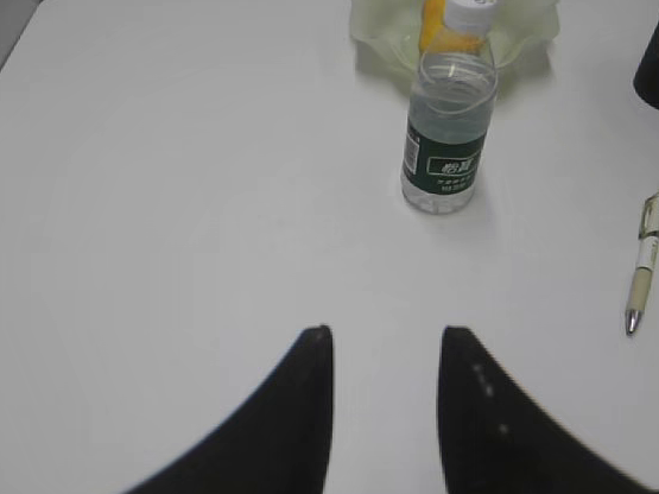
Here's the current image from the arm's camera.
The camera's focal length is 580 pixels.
the white pen at x=645, y=263 or the bottle at x=449, y=127 closer to fingers
The bottle.
